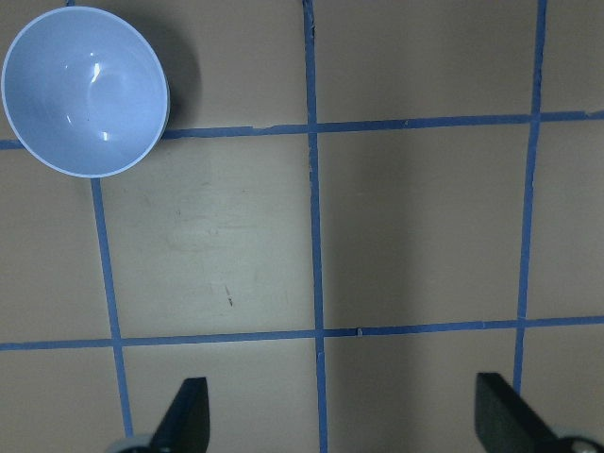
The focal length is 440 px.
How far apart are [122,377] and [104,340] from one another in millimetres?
54

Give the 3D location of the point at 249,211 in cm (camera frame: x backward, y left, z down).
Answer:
(-50.2, 6.8, -1.5)

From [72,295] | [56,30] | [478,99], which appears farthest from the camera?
[72,295]

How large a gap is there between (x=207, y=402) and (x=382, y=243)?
392mm

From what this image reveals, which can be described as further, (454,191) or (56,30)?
(454,191)

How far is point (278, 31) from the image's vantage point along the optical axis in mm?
452

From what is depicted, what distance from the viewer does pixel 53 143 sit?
0.45 meters

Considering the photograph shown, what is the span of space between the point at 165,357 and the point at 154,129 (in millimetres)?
279

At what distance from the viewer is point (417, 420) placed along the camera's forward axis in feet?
1.90

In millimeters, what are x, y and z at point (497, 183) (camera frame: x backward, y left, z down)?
(-496, -212, -47)

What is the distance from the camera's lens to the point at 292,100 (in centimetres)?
47.1

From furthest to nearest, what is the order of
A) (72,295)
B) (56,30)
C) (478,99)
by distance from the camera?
(72,295), (478,99), (56,30)

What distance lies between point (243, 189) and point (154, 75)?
0.481ft

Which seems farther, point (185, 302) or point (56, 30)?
point (185, 302)

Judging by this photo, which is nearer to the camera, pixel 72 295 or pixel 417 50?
pixel 417 50

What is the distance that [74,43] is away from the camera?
0.44 meters

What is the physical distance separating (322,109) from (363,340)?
0.923ft

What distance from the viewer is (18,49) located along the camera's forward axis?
0.41m

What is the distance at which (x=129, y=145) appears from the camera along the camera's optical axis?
18.35 inches

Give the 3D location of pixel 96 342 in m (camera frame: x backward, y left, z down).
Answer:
(-0.542, 0.262, 0.144)

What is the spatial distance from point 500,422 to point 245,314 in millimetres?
436

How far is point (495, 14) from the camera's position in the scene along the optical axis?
0.45 metres

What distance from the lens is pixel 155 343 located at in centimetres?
54.3
